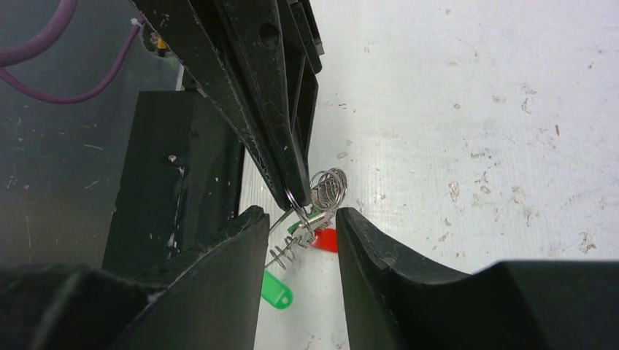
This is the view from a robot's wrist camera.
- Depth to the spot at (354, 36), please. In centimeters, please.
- 39.6 cm.
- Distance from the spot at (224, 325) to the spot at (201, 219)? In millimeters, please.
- 279 mm.
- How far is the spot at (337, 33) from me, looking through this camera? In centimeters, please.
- 39.9 cm.
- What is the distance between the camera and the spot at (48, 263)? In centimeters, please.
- 32.7 cm.
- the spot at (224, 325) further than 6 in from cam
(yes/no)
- No.
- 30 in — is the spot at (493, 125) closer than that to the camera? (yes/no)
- Yes.
